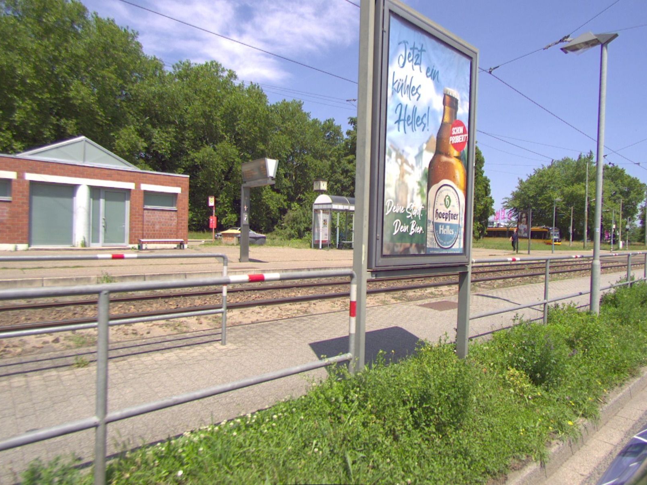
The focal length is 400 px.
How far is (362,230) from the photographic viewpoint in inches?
111

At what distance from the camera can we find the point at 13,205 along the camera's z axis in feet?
47.6

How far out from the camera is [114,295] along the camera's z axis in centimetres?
825

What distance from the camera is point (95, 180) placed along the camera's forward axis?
16137 mm

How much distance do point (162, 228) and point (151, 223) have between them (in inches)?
21.0

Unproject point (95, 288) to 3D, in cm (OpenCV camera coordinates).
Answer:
(-475, 92, 841)

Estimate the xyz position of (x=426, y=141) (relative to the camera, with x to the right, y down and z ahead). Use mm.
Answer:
(827, -779, 3192)

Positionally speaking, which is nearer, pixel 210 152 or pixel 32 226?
pixel 32 226

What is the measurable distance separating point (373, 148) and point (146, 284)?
7.69m

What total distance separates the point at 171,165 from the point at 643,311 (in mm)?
50590

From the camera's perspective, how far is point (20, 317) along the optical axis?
235 inches

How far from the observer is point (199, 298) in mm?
8041

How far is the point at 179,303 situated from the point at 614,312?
7110 millimetres

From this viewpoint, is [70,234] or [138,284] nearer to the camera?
[138,284]

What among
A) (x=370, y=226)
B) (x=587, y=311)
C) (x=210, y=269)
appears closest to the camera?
(x=370, y=226)

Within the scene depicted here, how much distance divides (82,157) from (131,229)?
3.29m

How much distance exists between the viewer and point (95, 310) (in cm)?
653

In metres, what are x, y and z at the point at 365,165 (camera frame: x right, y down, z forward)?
(0.30, -0.52, 2.78)

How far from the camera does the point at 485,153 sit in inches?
2468

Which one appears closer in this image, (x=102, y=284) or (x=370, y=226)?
(x=370, y=226)

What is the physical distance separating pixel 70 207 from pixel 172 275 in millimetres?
8797

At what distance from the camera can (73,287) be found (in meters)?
8.12

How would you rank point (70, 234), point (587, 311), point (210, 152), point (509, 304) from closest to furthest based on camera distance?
point (587, 311) → point (509, 304) → point (70, 234) → point (210, 152)
